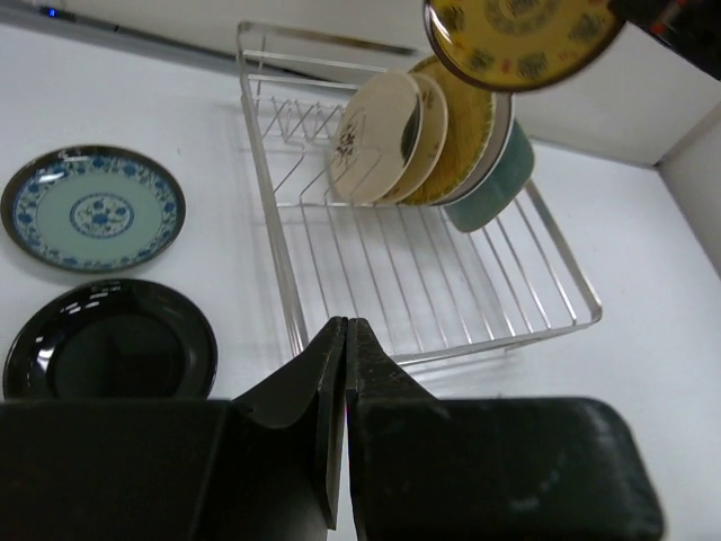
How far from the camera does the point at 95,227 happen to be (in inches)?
16.12

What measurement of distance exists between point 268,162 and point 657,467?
57.5cm

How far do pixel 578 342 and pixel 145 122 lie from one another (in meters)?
0.583

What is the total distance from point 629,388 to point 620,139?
0.531 metres

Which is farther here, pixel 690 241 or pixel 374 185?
pixel 690 241

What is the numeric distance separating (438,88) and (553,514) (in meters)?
0.485

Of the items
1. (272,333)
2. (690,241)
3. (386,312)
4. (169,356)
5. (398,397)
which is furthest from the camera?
(690,241)

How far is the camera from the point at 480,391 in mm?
472

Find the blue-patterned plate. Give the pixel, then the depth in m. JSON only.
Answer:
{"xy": [92, 207], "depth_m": 0.418}

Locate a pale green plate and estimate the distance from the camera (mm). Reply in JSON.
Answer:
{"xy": [496, 180], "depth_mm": 478}

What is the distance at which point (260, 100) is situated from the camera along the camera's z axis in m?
0.577

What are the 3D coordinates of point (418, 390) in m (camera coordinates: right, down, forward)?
(0.011, 0.022, 0.085)

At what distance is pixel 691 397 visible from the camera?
1.895 ft

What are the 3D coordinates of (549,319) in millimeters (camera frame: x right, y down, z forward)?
(236, 54, 558)

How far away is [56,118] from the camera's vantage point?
0.457 m

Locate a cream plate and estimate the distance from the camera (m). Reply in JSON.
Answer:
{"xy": [377, 135], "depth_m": 0.494}

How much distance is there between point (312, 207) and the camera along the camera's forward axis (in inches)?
20.37

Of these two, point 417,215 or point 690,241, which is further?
point 690,241

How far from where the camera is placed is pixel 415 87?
45.3 centimetres

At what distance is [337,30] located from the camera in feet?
1.943
